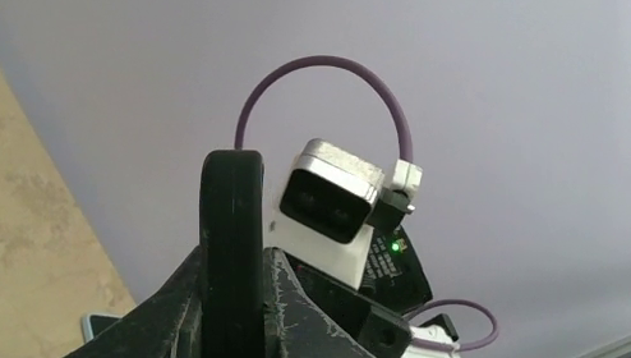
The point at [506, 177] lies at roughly 79.6 cm from the camera.
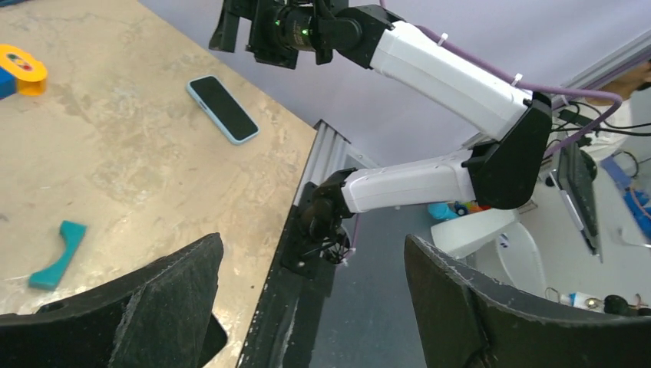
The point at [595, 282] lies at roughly 205.7 cm from the camera.
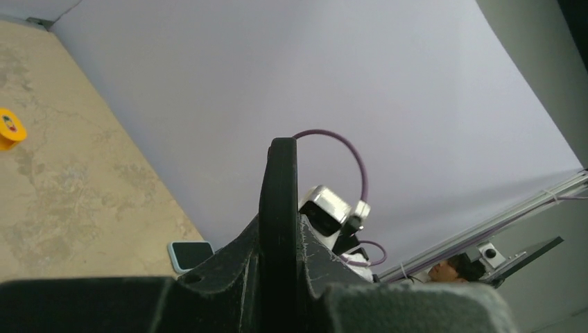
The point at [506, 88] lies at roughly 72.1 cm from the camera.
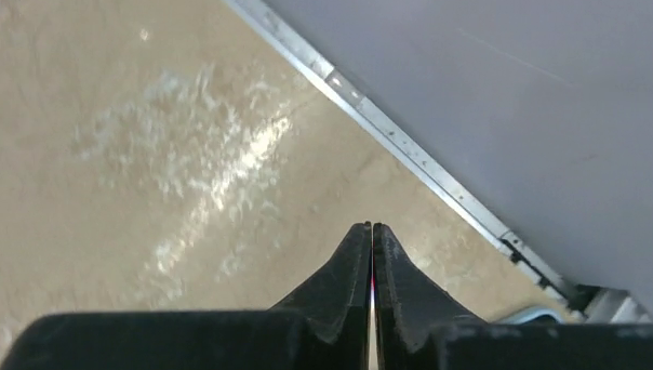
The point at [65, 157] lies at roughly 26.8 cm from the camera.
